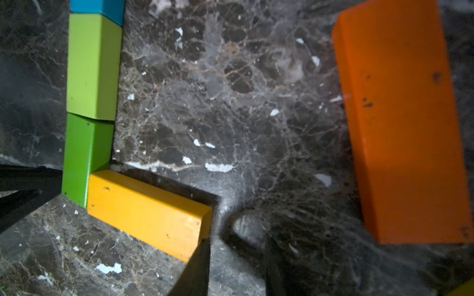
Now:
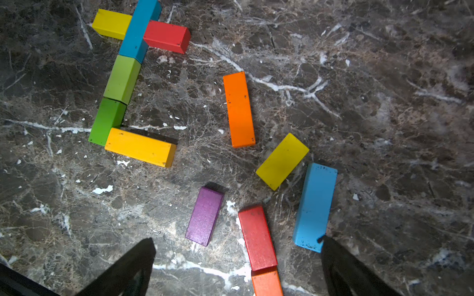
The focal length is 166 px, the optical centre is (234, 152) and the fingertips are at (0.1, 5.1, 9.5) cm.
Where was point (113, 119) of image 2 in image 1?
[91, 157]
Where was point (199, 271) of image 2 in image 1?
out of view
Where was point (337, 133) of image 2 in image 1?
out of view
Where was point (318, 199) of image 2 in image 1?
out of view
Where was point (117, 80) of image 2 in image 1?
[81, 74]
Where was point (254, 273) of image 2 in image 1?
out of view
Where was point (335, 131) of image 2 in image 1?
out of view
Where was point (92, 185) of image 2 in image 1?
[94, 259]
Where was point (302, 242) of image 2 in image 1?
out of view
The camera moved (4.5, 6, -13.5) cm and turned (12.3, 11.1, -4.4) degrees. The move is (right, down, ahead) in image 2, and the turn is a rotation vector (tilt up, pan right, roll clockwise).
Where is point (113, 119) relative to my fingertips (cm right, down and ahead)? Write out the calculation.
Match in image 1: (91, 157)
Lens distortion: small
With the camera's turn undone = (91, 157) rotated by (-12.3, -11.1, 4.4) degrees = (16, 183)
Parallax in x = 16 - 113 = -97 px
Pixels from centre = 16 - 234 = -218 px
Depth = (focal length * move right - pixels from centre * move ahead) / parallax = (166 * 4.5 - (-218) * (-13.5)) / (-97) = (747 - 2943) / (-97) = -2196 / (-97) = 22.6 cm
Right of the camera ~ -16.5 cm
Down from the camera ~ -4.2 cm
From the fingertips = (right, down, depth) - fingertips = (-16.5, -4.2, 22.6) - (0.1, 5.1, 9.5) = (-16.6, -9.3, 13.1) cm
Between the fingers? no
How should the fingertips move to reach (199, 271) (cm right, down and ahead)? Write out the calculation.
Match in image 1: out of view, so can't triangulate
Depth ~ 20.2 cm
Right of the camera ~ -4.3 cm
Down from the camera ~ 13.6 cm
From the fingertips = (right, down, depth) - fingertips = (-4.3, 13.6, 20.2) - (0.1, 5.1, 9.5) = (-4.4, 8.5, 10.7) cm
Between the fingers? no
